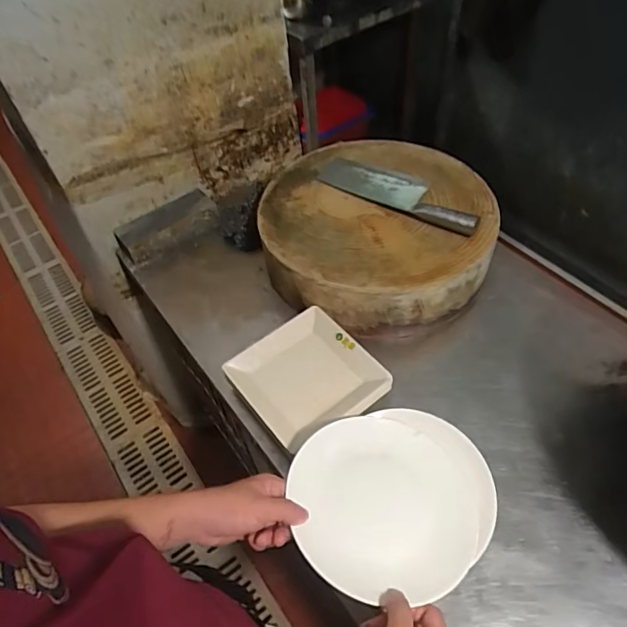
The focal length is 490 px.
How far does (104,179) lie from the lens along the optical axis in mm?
943

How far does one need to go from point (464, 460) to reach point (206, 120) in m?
0.806

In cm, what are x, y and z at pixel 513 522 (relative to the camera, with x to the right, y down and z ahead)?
(25.8, 26.9, 63.1)

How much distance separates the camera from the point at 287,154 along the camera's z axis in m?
1.193

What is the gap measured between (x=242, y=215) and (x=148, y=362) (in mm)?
606

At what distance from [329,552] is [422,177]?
674mm

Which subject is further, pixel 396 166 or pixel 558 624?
pixel 396 166

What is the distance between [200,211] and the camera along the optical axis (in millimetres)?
1026

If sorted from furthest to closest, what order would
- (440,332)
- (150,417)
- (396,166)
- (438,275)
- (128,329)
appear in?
(150,417)
(128,329)
(396,166)
(440,332)
(438,275)

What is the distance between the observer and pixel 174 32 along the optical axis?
86.4cm

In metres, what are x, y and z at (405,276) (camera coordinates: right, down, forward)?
(0.144, -0.058, 0.762)

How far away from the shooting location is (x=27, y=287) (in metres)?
2.281

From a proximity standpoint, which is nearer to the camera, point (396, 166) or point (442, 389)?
point (442, 389)

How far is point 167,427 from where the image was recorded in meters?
1.718

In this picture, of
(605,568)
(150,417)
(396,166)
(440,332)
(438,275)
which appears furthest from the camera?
(150,417)

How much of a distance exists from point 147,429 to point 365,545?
1.343 metres

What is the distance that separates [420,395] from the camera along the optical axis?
75.2 cm

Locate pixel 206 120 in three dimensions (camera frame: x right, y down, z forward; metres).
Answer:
(-0.219, -0.395, 1.001)

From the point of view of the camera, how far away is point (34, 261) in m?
2.437

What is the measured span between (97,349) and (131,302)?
0.957 meters

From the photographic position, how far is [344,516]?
0.558 meters

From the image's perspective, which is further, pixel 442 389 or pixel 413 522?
pixel 442 389

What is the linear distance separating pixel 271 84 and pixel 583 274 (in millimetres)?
1562
